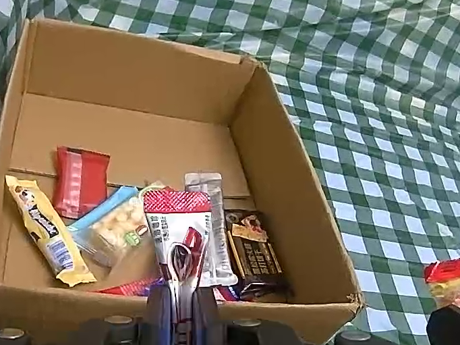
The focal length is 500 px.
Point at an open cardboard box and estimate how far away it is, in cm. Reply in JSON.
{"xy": [283, 142], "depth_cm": 52.5}
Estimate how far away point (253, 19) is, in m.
0.817
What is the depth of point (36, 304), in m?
0.294
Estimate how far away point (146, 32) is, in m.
0.799
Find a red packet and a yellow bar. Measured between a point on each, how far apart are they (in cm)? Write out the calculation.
Red packet: at (79, 179), depth ≈ 49.0 cm
Yellow bar: at (48, 226), depth ≈ 41.7 cm
Gap across the image ≈ 4.1 cm
Depth gap = 49.0 - 41.7 = 7.3 cm
Straight-line distance = √(gap across the image² + depth gap²) = √(4.1² + 7.3²) = 8.4 cm
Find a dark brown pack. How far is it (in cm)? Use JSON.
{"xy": [255, 254], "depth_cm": 47.7}
